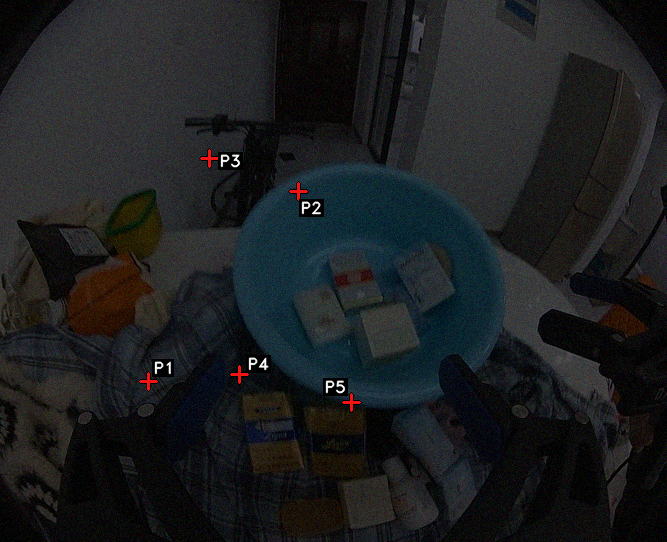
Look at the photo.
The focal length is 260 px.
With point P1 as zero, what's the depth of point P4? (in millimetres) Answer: 90
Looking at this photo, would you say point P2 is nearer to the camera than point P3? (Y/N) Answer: Y
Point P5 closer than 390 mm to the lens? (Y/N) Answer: Y
